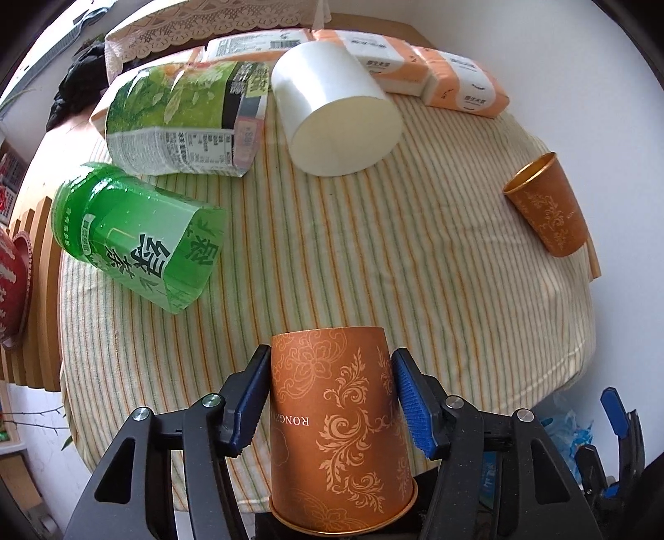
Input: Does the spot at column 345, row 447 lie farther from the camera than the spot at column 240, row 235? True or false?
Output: false
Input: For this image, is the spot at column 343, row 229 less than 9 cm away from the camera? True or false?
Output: false
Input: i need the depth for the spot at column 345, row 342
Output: 9 cm
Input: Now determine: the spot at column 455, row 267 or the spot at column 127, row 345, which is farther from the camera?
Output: the spot at column 455, row 267
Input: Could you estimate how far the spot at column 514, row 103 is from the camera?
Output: 27 cm
